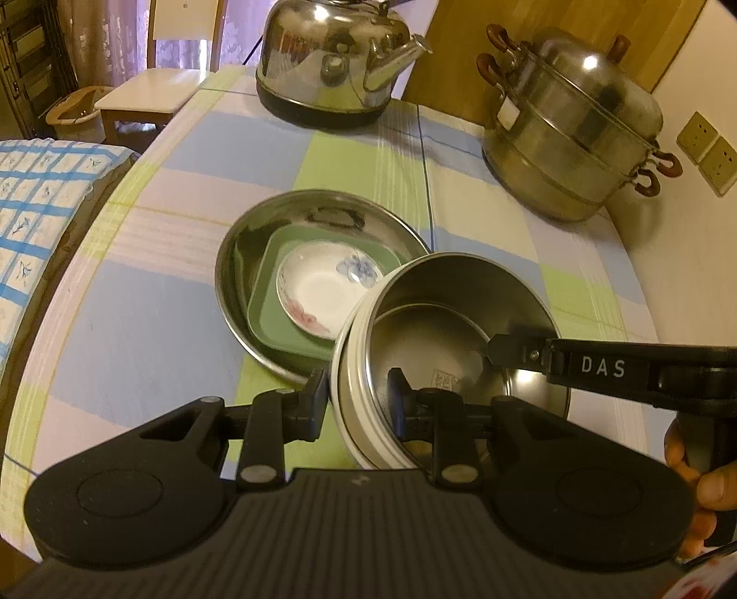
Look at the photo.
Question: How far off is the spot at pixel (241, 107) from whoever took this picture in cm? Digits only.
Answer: 46.3

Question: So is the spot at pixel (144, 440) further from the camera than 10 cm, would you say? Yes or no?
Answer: no

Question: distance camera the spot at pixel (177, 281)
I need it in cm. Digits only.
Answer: 29.2

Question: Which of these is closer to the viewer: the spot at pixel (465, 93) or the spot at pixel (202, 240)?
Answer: spot at pixel (202, 240)

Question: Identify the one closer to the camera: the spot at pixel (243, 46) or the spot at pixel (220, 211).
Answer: spot at pixel (220, 211)

